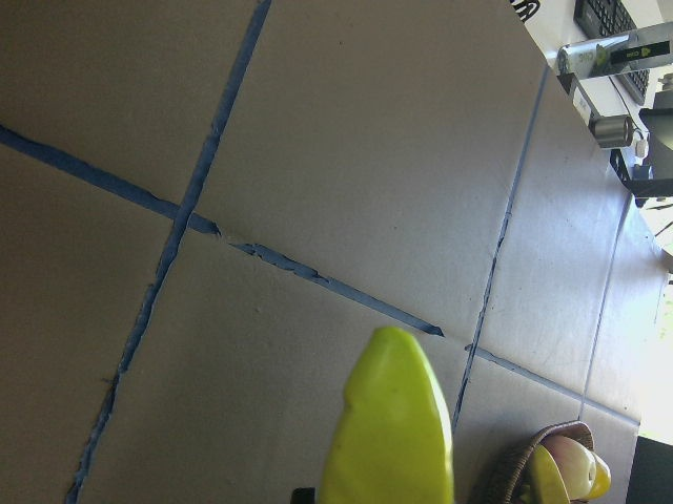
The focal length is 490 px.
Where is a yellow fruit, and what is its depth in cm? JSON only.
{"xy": [543, 469], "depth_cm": 61.3}
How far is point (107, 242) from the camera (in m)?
0.286
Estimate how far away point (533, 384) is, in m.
0.703
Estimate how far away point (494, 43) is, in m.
0.564
